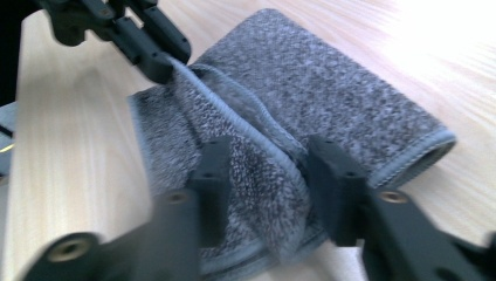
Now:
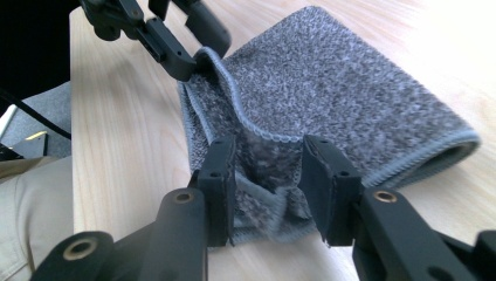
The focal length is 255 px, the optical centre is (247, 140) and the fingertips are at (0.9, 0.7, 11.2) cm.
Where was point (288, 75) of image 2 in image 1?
[249, 86]
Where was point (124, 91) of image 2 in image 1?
[73, 107]
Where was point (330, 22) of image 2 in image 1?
[286, 25]
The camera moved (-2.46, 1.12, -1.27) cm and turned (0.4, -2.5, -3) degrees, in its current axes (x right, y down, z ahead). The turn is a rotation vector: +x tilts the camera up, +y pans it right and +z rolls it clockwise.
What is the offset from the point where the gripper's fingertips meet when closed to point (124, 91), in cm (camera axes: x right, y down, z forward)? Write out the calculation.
Match in image 1: (73, 107)
Lens distortion: small
With the camera's turn undone = (73, 107) rotated by (-0.4, 2.5, 3) degrees = (91, 101)
Disparity in x = 91 - 124 = -33 px
Pixels from centre = 91 - 247 = -156 px
Depth = (focal length * move right - pixels from centre * move ahead) / disparity = (255 * (-2.46) - (-156) * (-1.27)) / (-33) = (-627.3 - 198.12) / (-33) = -825.42 / (-33) = 25.0 cm
Right of the camera = (x - centre x) * depth / focal length = (124 - 247) * 25.0 / 255 = -12.1 cm
Down from the camera = (y - centre y) * depth / focal length = (91 - 140) * 25.0 / 255 = -4.8 cm
Offset = (right, down, depth) - fingertips = (-12.1, -4.8, 25.0) - (0.9, 0.7, 11.2) = (-13.0, -5.5, 13.8) cm
If I closed now, would that point be between the fingertips? no
